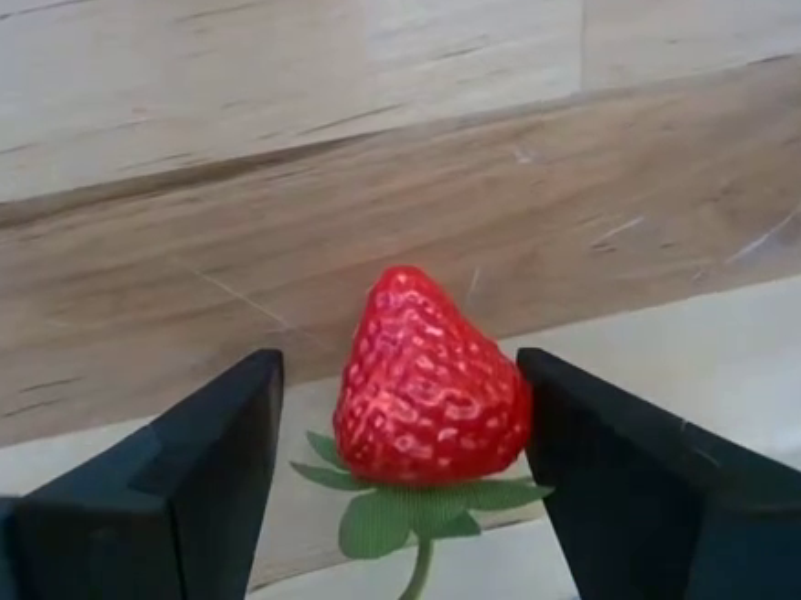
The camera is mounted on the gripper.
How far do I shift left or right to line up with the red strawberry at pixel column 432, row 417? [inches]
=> right by 0.1 in
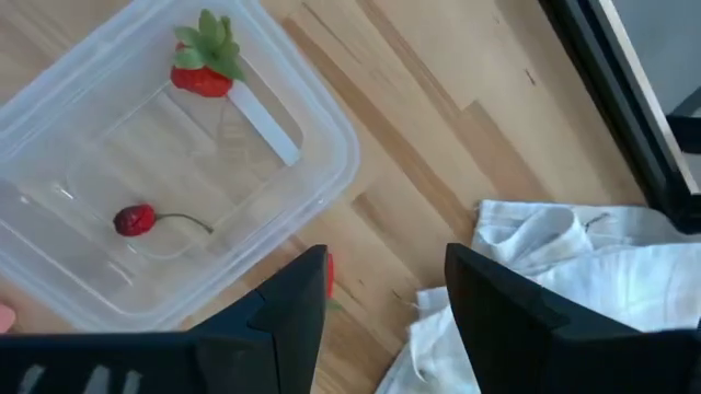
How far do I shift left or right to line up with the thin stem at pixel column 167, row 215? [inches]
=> left by 5.0 in
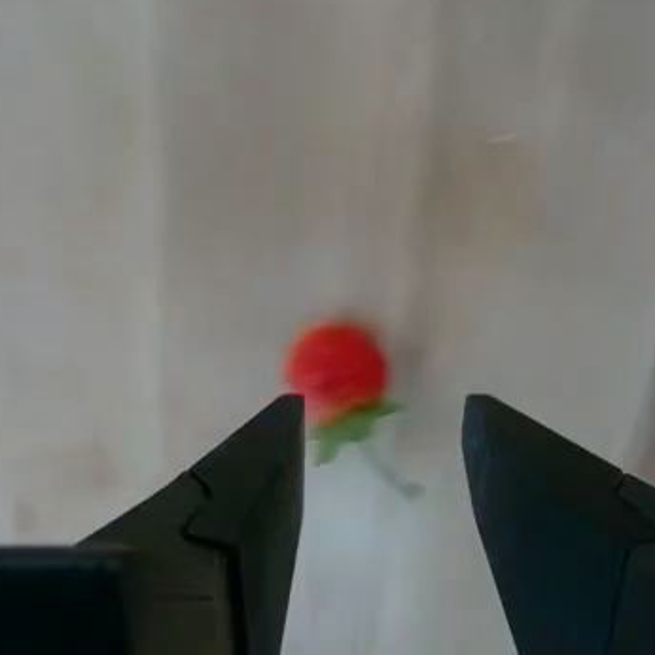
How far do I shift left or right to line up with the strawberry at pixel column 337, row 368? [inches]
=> left by 0.4 in
